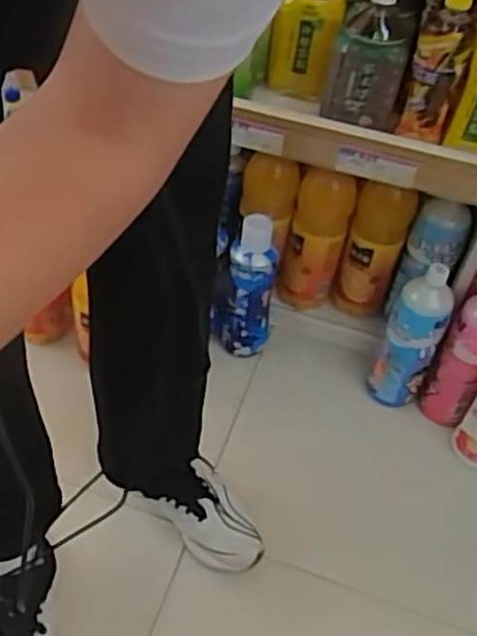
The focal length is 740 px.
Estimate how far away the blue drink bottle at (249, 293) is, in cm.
130.0
